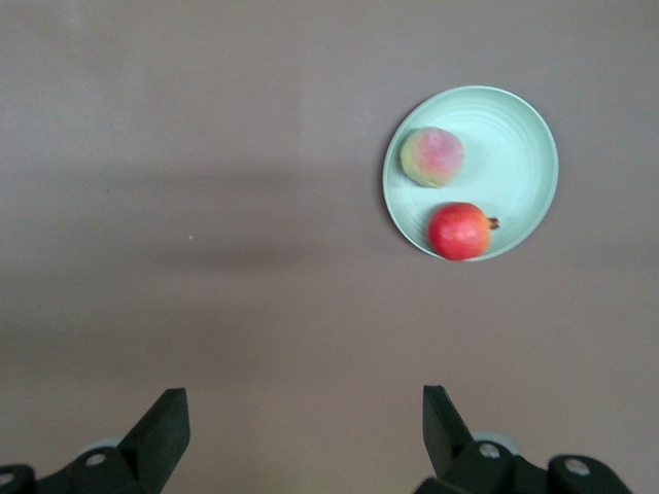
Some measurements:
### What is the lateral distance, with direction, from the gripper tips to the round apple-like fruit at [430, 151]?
5.1 in to the right

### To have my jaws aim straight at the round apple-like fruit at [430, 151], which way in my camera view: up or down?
up

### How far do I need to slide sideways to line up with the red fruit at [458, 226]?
6.7 in to the right

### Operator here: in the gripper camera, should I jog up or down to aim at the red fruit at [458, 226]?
up

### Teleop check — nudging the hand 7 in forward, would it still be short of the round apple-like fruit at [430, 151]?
yes

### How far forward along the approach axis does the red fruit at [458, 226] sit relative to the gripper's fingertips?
13.0 in

